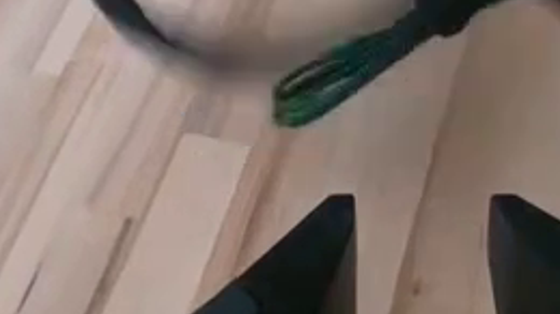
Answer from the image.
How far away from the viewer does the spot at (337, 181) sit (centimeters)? 34.0 cm
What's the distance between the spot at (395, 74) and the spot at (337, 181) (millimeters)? 64 mm
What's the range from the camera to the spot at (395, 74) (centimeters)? 35.2 cm
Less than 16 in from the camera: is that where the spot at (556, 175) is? yes
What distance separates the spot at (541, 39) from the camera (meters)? 0.331 m
